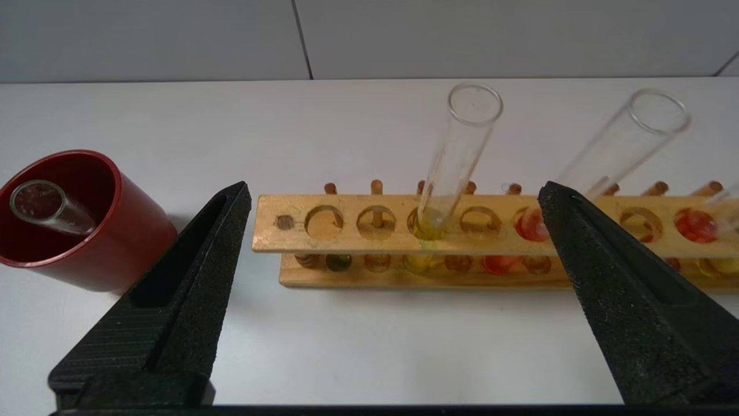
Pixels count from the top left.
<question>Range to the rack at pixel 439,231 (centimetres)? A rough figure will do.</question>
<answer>20 centimetres.</answer>
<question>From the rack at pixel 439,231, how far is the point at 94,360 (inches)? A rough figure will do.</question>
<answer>6 inches.</answer>
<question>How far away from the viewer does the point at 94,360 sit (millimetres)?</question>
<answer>64 millimetres.</answer>
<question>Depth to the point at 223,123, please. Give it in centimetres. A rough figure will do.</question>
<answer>37 centimetres.</answer>
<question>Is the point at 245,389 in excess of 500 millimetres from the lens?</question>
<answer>No.</answer>
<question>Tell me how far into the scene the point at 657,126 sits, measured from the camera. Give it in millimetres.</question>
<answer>121 millimetres.</answer>
